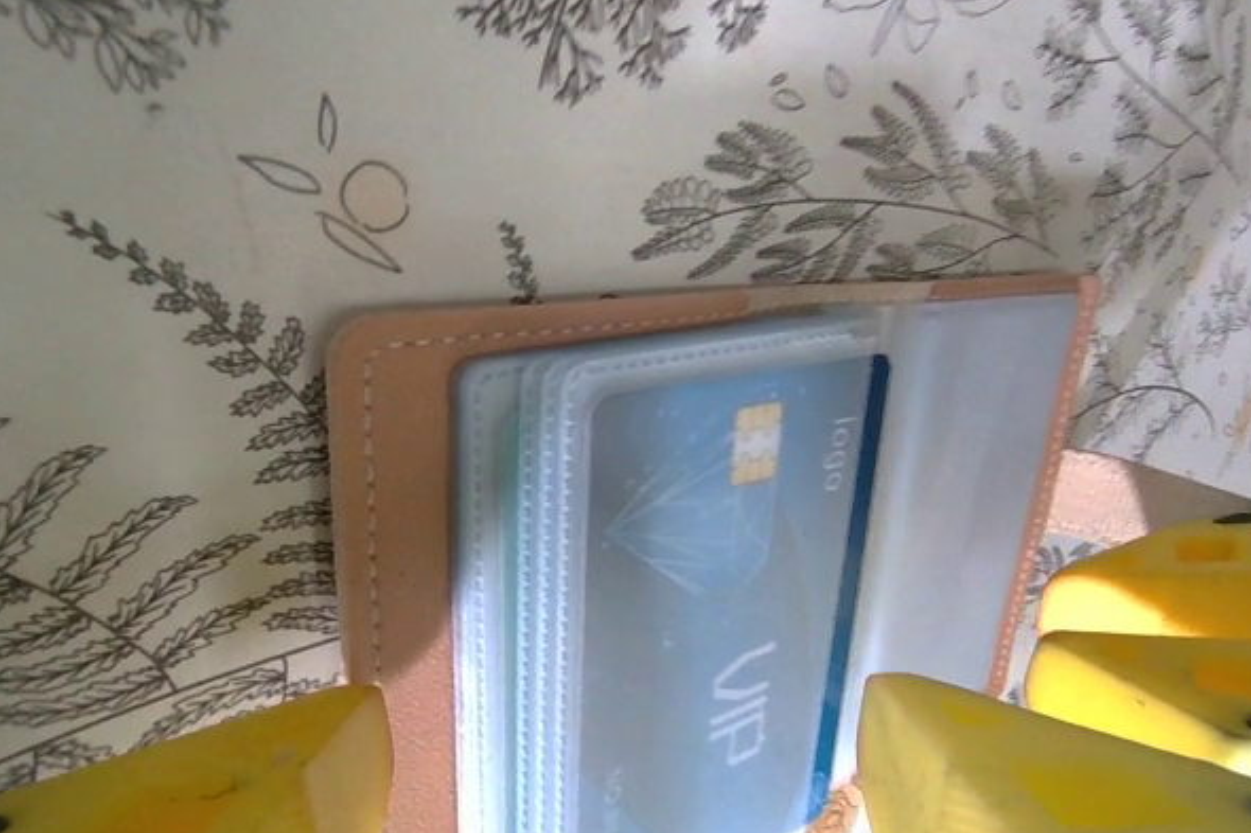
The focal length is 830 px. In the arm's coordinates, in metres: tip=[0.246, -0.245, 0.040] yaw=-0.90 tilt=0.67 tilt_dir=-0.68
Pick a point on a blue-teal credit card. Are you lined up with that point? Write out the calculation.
Blue-teal credit card: at (721, 543)
Spot straight below the gripper: (563, 670)
Gap right in the picture ≈ 0.025 m
Gap up in the picture ≈ 0.009 m
Picture right, in the arm's axes = (cos(yaw), sin(yaw)) = (cos(-0.90), sin(-0.90)) = (0.622, -0.783)
Picture up, in the arm's axes = (-sin(yaw), cos(yaw)) = (0.783, 0.622)
Move = gap right × picture right + gap up × picture up = 0.025 × (0.622, -0.783) + 0.009 × (0.783, 0.622) = (0.023, -0.014) m
Goal = tip + move = (0.246, -0.245) + (0.023, -0.014) = (0.269, -0.259) m
Length of the move = √(0.023² + (-0.014)²) = 0.027 m
Lined up (within 0.02 m)? 0.027 ≥ 0.02, so no
